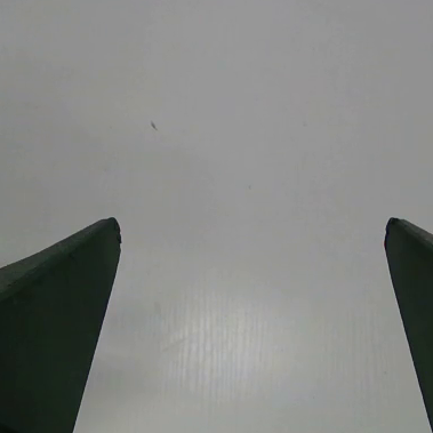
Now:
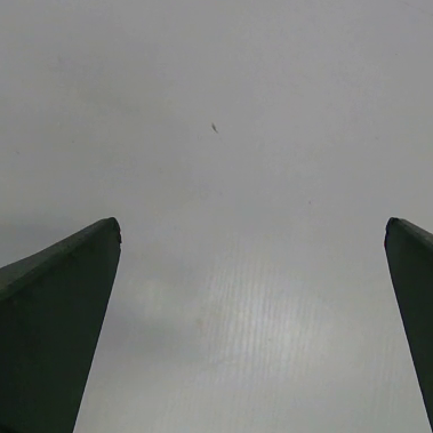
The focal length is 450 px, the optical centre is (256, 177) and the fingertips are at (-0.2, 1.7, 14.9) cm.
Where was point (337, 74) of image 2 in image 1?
[263, 71]
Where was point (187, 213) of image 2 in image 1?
[135, 210]
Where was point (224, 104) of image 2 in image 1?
[161, 104]
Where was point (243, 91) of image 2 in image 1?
[178, 91]
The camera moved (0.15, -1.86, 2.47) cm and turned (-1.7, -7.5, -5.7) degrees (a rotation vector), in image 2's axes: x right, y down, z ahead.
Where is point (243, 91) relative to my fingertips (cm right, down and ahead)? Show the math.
Same point in image 1: (178, 91)
Lens distortion: small
Without the rotation = (178, 91) rotated by (1.7, 7.5, 5.7) degrees = (247, 74)
Parallax in y = 74 - 91 = -17 px
Pixels from centre = 74 - 177 = -103 px
Depth = (focal length × move down - pixels from centre × move ahead) / parallax = (450 × (-1.86) - (-103) × 2.47) / (-17) = (-837 - (-254.41)) / (-17) = -582.59 / (-17) = 34.3 cm
Right of the camera = (x - centre x) × depth / focal length = (243 - 256) × 34.3 / 450 = -1.0 cm
Down from the camera = (y - centre y) × depth / focal length = (91 - 177) × 34.3 / 450 = -6.6 cm
From the fingertips = (right, down, depth) - fingertips = (-1.0, -6.6, 34.3) - (-0.2, 1.7, 14.9) = (-0.8, -8.3, 19.4) cm
Would the fingertips close on that exact spot? no
